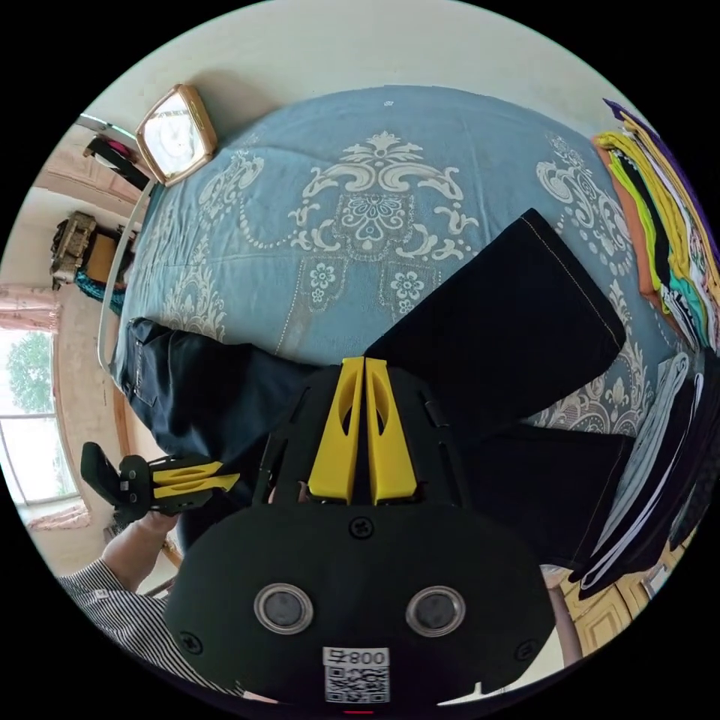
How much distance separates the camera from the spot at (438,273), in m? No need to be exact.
~0.24 m.
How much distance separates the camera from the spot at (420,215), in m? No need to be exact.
~0.24 m.
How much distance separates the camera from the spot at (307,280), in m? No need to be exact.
~0.28 m.
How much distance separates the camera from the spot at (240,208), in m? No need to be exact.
~0.32 m.
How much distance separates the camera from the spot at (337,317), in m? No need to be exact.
~0.27 m.
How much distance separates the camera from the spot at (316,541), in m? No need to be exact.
~0.04 m.
